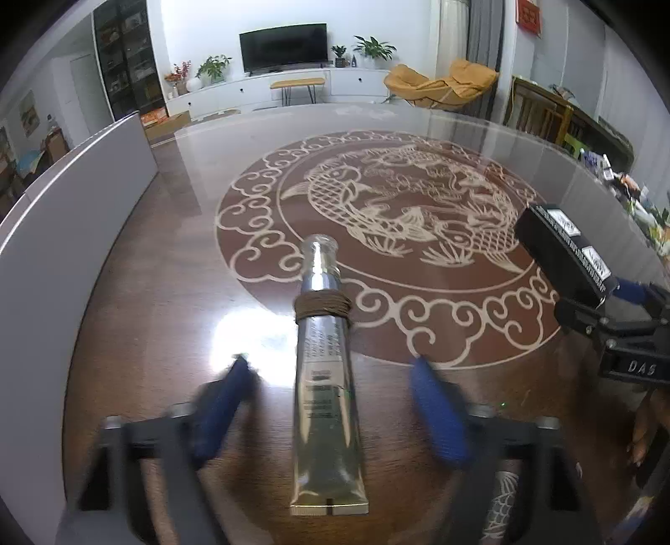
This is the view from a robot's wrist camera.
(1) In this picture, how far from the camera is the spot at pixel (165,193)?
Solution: About 24.1 centimeters
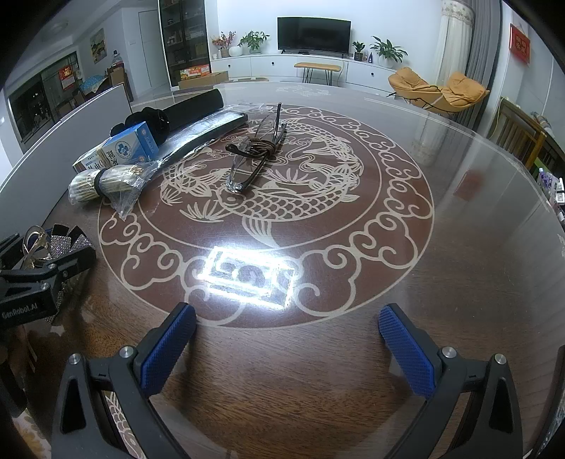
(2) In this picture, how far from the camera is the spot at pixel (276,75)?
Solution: About 220.3 centimeters
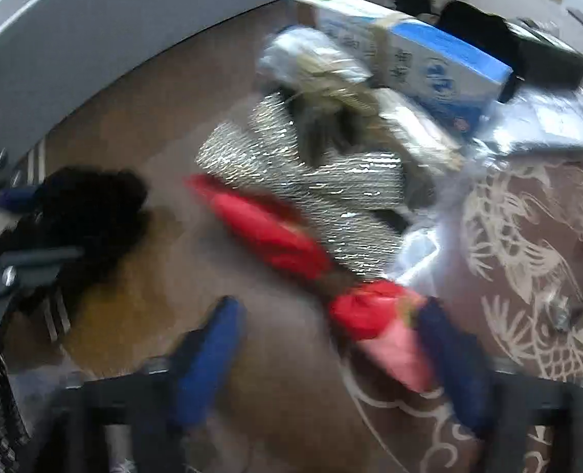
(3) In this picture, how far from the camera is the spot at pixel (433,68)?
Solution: About 12.9 centimeters
